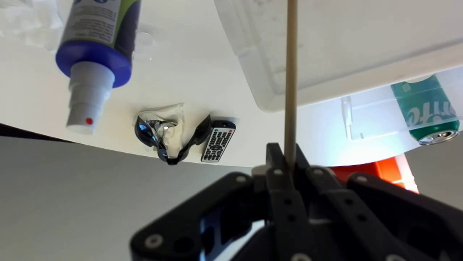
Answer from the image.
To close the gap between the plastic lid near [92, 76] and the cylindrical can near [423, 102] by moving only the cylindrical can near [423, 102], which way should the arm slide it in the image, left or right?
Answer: left
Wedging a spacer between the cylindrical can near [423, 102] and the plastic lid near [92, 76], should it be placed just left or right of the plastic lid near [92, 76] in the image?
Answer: right
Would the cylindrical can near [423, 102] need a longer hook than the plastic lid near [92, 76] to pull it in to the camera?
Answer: yes
